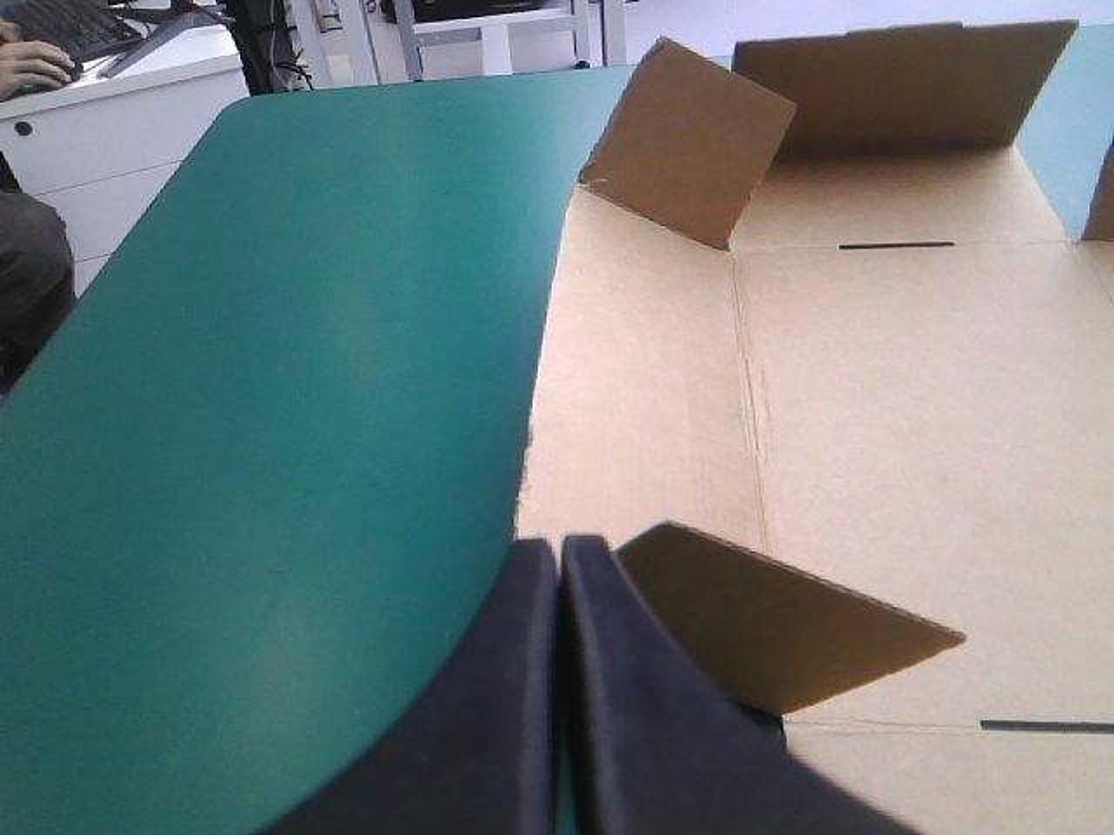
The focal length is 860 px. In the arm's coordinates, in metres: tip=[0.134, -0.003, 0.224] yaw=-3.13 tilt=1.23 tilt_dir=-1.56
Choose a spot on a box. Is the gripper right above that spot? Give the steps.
Box: at (871, 400)
Spot straight below the gripper: below the picture
Offset right in the picture ≈ 0.141 m
Offset up in the picture ≈ 0.211 m
Picture right, in the arm's axes = (cos(yaw), sin(yaw)) = (cos(-3.13), sin(-3.13)) = (-1.000, -0.012)
Picture up, in the arm's axes = (-sin(yaw), cos(yaw)) = (0.012, -1.000)
Move = offset right * picture right + offset up * picture up = 0.141 * (-1.000, -0.012) + 0.211 * (0.012, -1.000) = (-0.138, -0.213) m
Goal = tip + move = (0.134, -0.003) + (-0.138, -0.213) = (-0.004, -0.216) m
Distance to move = sqrt((-0.138)^2 + (-0.213)^2) = 0.254 m
Lined up (within 0.02 m)? 0.254 >= 0.02, so no
